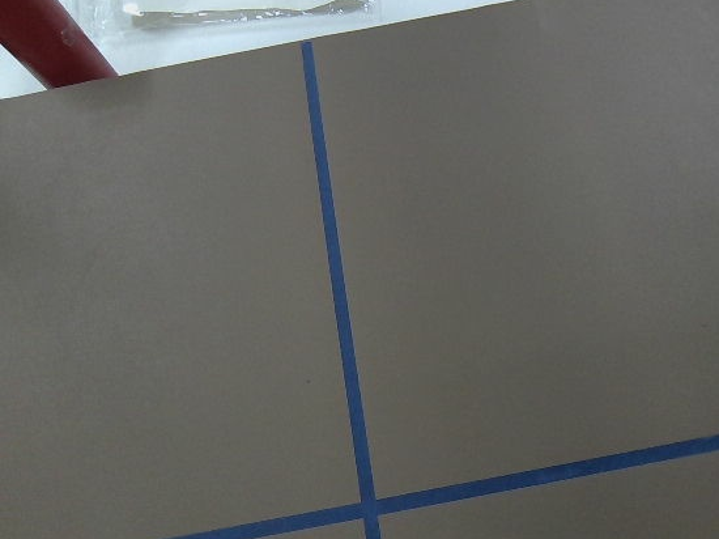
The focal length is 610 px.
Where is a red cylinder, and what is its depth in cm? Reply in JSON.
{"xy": [39, 30], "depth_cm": 53.3}
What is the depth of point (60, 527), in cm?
42.3
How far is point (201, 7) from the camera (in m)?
0.696
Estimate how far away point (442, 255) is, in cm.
47.3
